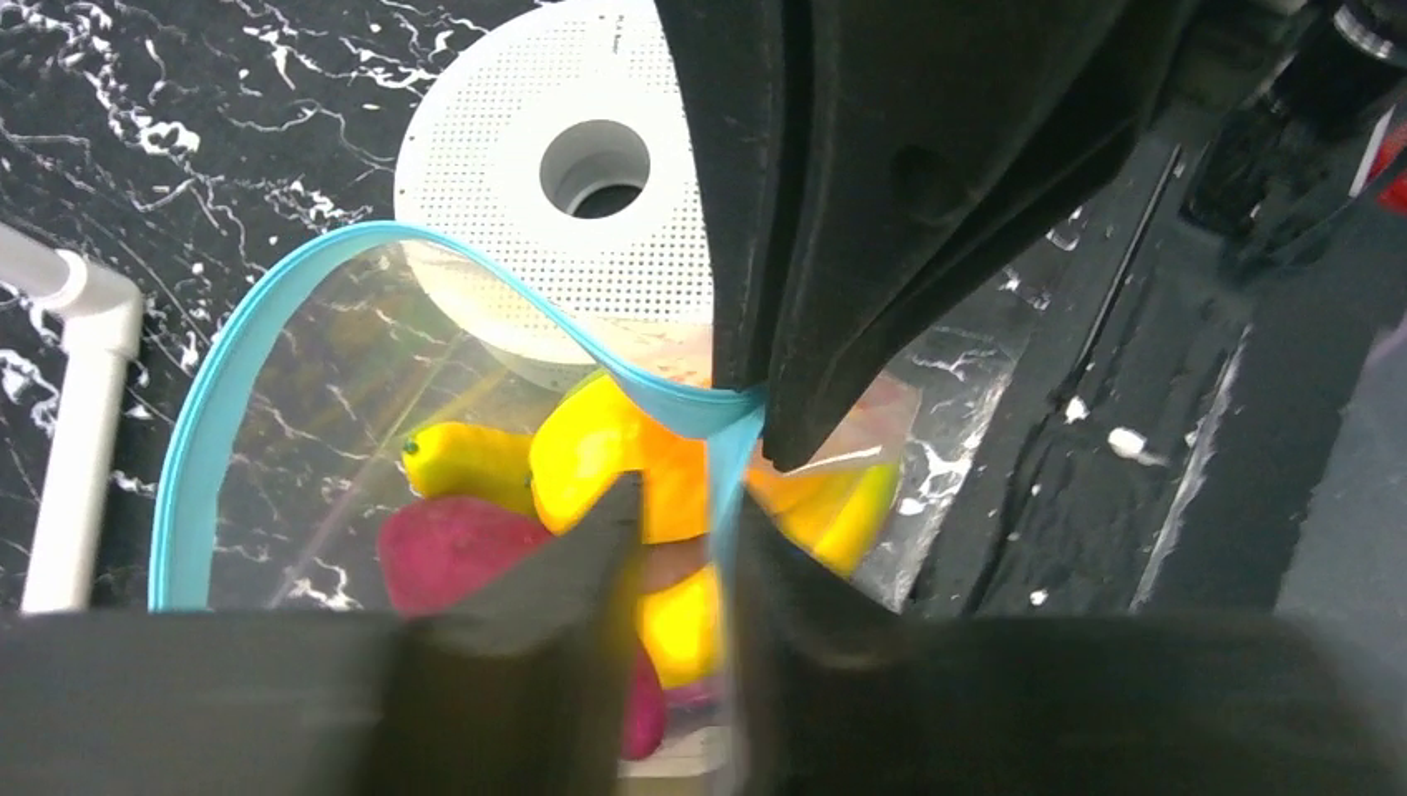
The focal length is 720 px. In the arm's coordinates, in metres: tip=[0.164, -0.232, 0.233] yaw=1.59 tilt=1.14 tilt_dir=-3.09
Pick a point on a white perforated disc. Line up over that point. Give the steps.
White perforated disc: at (480, 166)
Spot straight below the gripper: (718, 554)
Error right in the image ≈ -0.113 m
Error up in the image ≈ 0.182 m
Image right, in the arm's axes = (cos(yaw), sin(yaw)) = (cos(1.59), sin(1.59)) = (-0.019, 1.000)
Image up, in the arm's axes = (-sin(yaw), cos(yaw)) = (-1.000, -0.019)
Move = error right × image right + error up × image up = -0.113 × (-0.019, 1.000) + 0.182 × (-1.000, -0.019) = (-0.180, -0.116) m
New position = tip + move = (0.164, -0.232) + (-0.180, -0.116) = (-0.016, -0.348) m
Distance to move = √((-0.180)² + (-0.116)²) = 0.214 m
Already lined up (within 0.02 m)? 0.214 ≥ 0.02, so no
